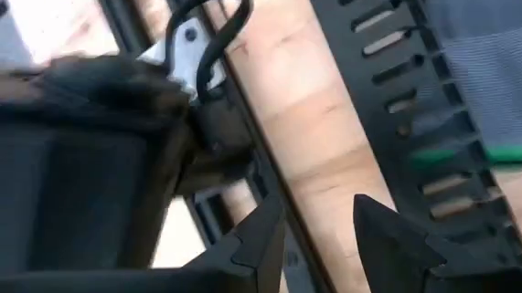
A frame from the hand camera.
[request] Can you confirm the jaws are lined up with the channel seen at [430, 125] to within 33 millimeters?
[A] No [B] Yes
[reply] A
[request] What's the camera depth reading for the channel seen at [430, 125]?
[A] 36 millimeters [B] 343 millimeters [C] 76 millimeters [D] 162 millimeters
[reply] D
